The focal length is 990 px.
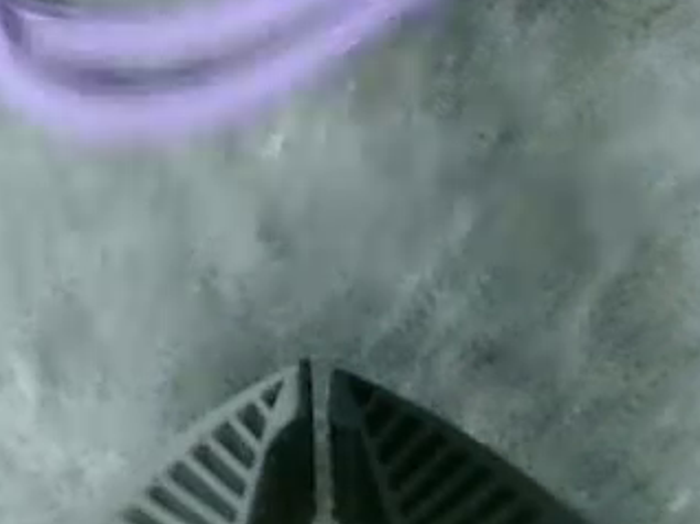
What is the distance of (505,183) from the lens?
0.133 meters

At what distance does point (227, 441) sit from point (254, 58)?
0.164ft

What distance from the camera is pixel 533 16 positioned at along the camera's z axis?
13.4 centimetres

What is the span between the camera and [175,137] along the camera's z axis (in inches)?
5.10

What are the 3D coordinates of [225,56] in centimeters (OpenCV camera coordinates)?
(-1.6, -2.7, 13.0)

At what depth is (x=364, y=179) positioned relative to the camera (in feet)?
0.431

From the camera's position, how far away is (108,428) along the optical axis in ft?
0.417

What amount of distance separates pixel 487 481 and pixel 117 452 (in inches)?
1.92

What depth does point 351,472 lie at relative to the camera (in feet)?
0.379

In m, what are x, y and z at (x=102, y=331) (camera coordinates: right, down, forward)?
(-0.031, 0.009, 0.127)

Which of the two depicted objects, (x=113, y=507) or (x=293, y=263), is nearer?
(x=113, y=507)

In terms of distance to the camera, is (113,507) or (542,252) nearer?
(113,507)

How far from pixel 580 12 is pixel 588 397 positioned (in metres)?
0.053

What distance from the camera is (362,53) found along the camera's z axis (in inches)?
5.20

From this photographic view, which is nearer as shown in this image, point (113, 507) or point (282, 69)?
point (113, 507)

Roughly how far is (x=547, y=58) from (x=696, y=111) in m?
0.022

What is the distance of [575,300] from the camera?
133 mm

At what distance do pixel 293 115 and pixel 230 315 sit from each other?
0.027 meters

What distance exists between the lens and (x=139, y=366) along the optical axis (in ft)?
0.419

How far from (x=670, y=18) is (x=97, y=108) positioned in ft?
0.257

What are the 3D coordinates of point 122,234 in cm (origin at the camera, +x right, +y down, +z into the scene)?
(-2.9, -0.4, 12.8)
